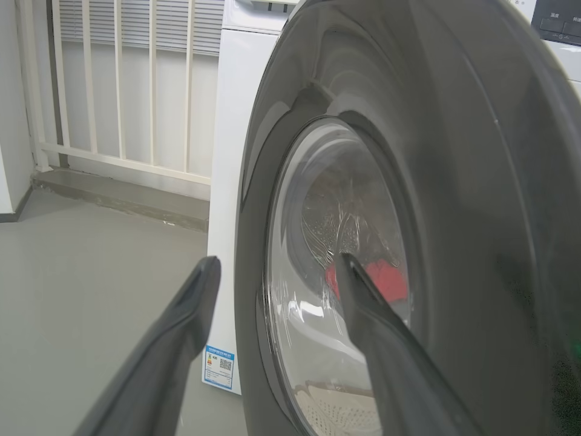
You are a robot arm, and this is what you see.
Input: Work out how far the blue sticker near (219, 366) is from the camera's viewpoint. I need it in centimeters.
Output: approximately 60.7 cm
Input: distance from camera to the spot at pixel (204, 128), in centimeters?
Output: approximately 130.0 cm
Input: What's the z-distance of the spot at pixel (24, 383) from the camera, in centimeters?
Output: approximately 60.0 cm
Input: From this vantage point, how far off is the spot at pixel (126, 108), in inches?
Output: approximately 52.3 in
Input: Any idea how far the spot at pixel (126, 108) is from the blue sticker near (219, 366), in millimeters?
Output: approximately 1237 mm
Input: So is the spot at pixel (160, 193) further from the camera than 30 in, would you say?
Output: yes
